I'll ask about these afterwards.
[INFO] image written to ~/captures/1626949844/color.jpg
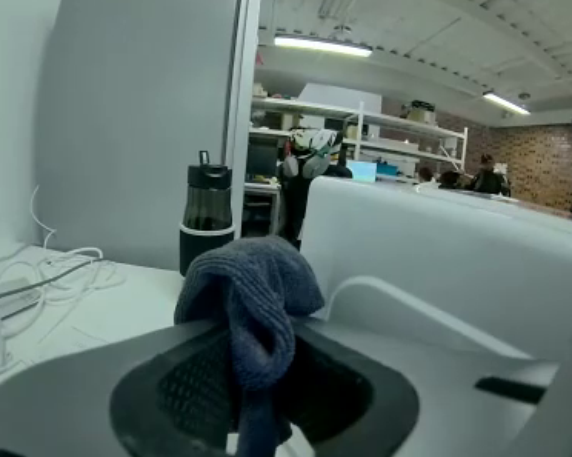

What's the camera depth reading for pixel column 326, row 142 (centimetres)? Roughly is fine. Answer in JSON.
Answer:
{"result_cm": 129}
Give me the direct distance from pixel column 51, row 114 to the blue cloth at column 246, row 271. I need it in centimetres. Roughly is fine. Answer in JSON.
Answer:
{"result_cm": 69}
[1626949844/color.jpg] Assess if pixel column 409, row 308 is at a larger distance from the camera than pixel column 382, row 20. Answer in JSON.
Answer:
{"result": false}
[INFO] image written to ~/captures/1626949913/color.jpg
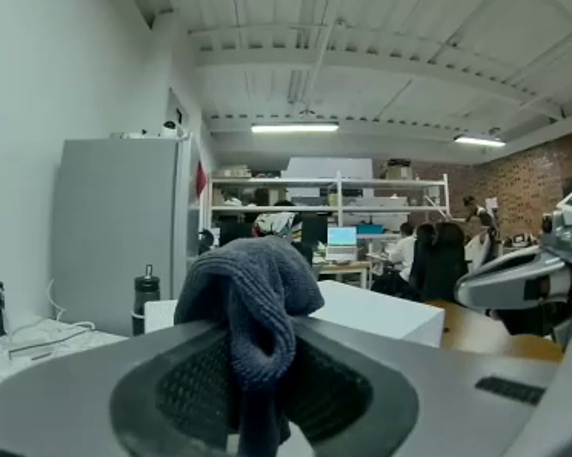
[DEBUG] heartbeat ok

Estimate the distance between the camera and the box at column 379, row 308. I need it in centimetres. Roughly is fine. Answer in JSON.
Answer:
{"result_cm": 41}
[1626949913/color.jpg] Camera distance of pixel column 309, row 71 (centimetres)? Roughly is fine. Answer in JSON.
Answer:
{"result_cm": 232}
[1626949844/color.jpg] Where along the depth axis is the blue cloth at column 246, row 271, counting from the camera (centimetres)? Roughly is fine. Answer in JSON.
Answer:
{"result_cm": 9}
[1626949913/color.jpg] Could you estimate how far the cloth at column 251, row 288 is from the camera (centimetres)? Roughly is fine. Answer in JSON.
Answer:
{"result_cm": 8}
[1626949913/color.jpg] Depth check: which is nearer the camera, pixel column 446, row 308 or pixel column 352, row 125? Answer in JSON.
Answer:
{"result": "pixel column 446, row 308"}
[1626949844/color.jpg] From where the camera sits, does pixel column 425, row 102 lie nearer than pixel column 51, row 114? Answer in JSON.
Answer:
{"result": false}
